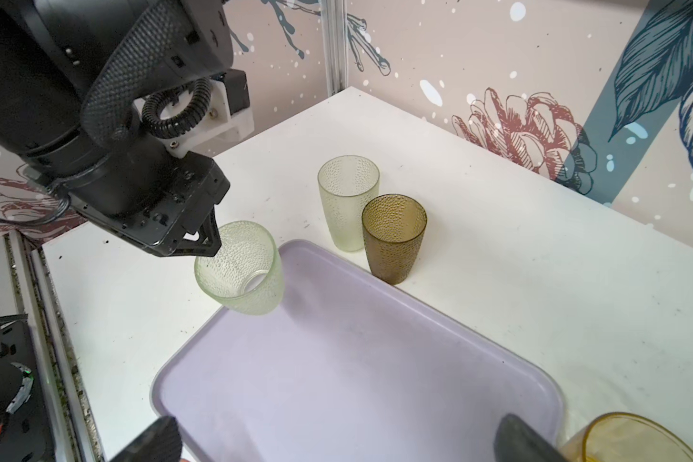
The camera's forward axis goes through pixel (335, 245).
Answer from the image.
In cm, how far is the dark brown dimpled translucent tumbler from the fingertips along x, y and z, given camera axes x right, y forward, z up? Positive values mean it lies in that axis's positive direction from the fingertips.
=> (7.6, 33.1, 8.4)
